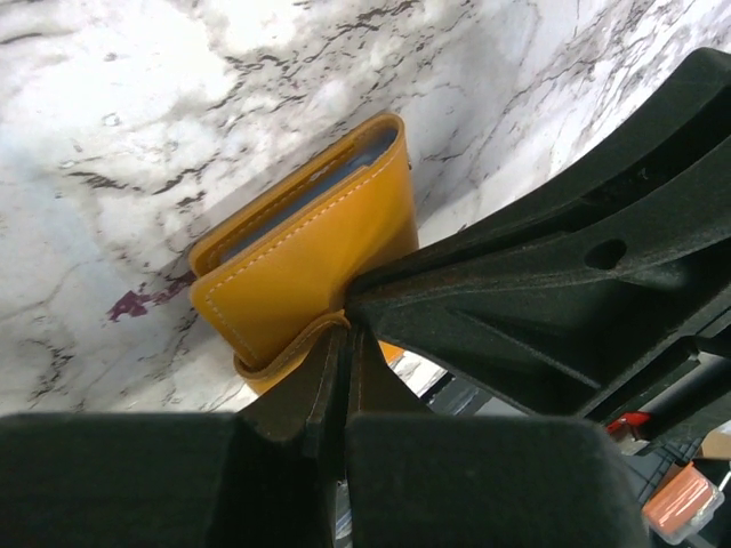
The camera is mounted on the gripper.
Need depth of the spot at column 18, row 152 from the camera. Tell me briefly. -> Somewhere near 8.0 cm.
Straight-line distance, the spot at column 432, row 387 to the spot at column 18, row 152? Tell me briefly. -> Around 29.8 cm, point to point.
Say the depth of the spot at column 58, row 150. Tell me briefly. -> Maybe 8.4 cm.
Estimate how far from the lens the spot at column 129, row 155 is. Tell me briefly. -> It's about 9.3 cm away.
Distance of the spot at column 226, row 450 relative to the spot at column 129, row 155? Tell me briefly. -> The distance is about 7.8 cm.
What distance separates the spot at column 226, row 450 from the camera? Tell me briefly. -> Roughly 3.9 cm from the viewpoint.
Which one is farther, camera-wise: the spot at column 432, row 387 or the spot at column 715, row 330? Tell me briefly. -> It would be the spot at column 432, row 387.
